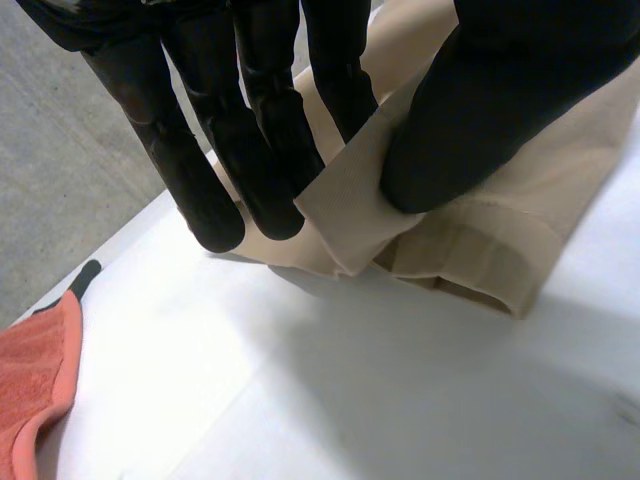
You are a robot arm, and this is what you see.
[request] For pixel 167,444 and pixel 13,133, whose distance to the camera is larger?
[reply] pixel 13,133
[request] Quick one: pixel 415,318 or pixel 105,417, which is farther out from the camera?
[reply] pixel 105,417
[request] Check which of pixel 5,166 and pixel 351,307 is farther from the camera.
[reply] pixel 5,166
